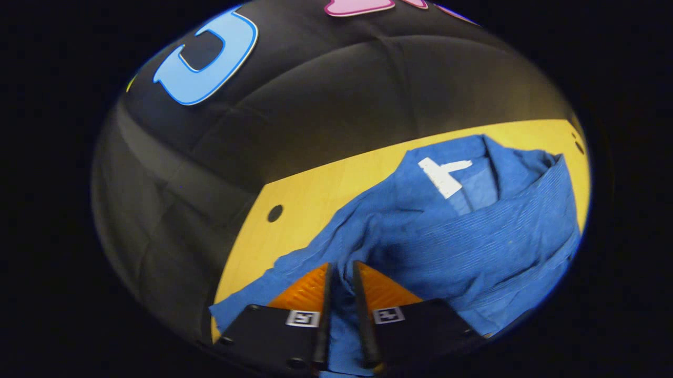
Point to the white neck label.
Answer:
(444, 176)

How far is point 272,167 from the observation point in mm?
434

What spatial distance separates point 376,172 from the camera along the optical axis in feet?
1.015

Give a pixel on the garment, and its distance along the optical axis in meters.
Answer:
[473, 236], 0.137 meters

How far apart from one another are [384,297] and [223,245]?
0.643 meters

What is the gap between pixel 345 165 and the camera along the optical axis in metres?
0.373

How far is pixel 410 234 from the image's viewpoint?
0.606 feet

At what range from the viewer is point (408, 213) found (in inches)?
8.13

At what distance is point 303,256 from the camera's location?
0.776 ft

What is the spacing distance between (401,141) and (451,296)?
330 mm

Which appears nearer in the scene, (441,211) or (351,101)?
(441,211)

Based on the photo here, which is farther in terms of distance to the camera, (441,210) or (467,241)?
(441,210)

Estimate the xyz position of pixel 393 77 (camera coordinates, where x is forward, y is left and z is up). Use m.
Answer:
(0.207, -0.092, 0.218)

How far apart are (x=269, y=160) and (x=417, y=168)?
0.351 meters

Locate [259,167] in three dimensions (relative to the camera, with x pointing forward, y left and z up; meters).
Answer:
(0.433, 0.219, 0.081)

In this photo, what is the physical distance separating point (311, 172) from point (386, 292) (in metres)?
0.370

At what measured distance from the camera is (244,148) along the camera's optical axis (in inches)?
14.46

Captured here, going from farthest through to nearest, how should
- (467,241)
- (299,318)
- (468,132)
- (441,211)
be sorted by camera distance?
(468,132), (441,211), (467,241), (299,318)

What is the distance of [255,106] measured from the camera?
26.8 cm
